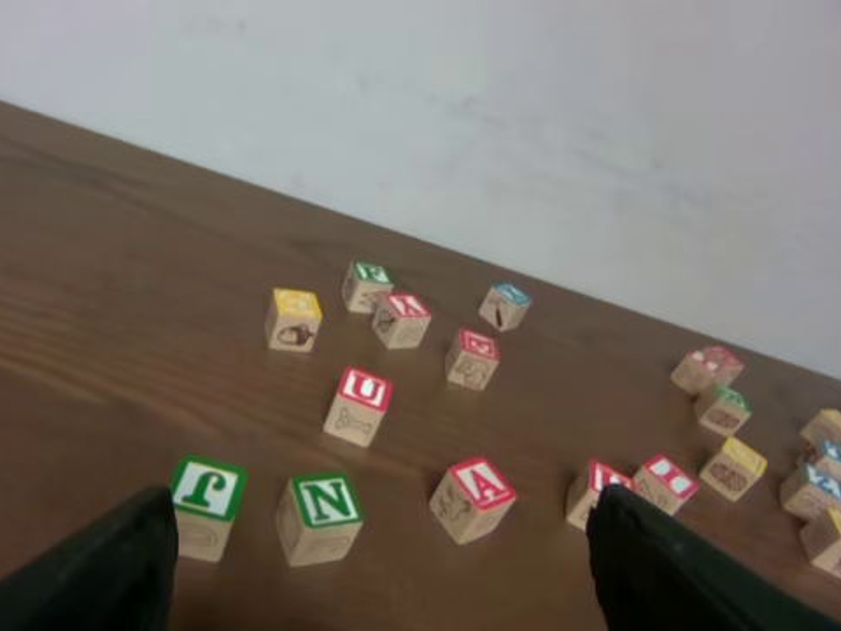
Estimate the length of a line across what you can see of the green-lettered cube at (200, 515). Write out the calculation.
True size ≈ 4.1 cm
Edge pixels: (190, 555), (214, 462)
Size in pixels = √((214 - 190)² + (555 - 462)²) = 96 px
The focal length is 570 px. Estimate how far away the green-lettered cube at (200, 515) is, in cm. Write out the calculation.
Depth = focal length × true size / size in pixels = 570 × 4.1 / 96 = 24.3 cm
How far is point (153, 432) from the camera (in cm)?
30.2
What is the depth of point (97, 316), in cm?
36.0
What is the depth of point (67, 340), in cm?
33.5
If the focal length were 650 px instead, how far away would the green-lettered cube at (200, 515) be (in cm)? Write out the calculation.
Depth = focal length × true size / size in pixels = 650 × 4.1 / 96 = 27.8 cm
